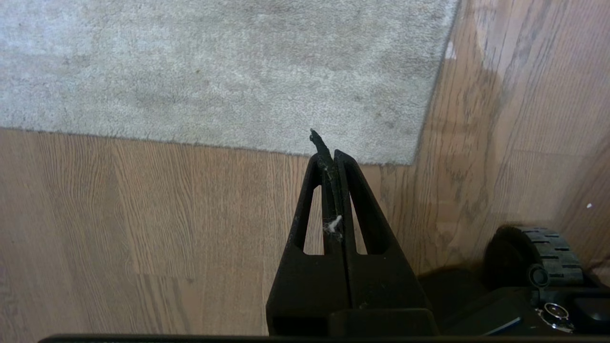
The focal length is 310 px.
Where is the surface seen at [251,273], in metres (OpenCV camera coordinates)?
(-0.103, 0.187, 0.585)

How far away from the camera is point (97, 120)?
466 mm

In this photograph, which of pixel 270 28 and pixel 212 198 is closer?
pixel 270 28

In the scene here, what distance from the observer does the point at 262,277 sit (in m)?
0.59

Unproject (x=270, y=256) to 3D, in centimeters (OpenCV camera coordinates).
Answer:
(-6.6, 15.0, 57.1)

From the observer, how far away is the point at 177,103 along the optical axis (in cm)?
45.5

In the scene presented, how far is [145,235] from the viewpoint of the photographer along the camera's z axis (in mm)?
561

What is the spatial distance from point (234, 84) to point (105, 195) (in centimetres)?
30.7

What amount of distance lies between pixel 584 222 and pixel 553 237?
4.74 inches

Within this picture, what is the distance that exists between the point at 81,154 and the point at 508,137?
67.5 cm

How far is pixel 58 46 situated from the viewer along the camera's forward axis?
0.43 metres

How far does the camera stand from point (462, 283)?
1.677 feet

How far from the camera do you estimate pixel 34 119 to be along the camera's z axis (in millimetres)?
467

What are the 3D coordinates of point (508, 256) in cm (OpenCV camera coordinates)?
(32.2, 13.1, 49.1)

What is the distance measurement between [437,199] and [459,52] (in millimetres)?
228

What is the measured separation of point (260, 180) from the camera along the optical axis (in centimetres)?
51.2

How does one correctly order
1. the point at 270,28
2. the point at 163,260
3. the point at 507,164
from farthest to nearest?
the point at 163,260
the point at 507,164
the point at 270,28

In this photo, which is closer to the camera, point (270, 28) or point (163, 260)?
point (270, 28)

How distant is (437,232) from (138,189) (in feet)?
1.70

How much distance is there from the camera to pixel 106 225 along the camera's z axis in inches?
21.80

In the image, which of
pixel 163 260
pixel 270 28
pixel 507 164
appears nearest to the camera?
pixel 270 28

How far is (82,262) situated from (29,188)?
16.4 centimetres

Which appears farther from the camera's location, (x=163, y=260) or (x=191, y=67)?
(x=163, y=260)
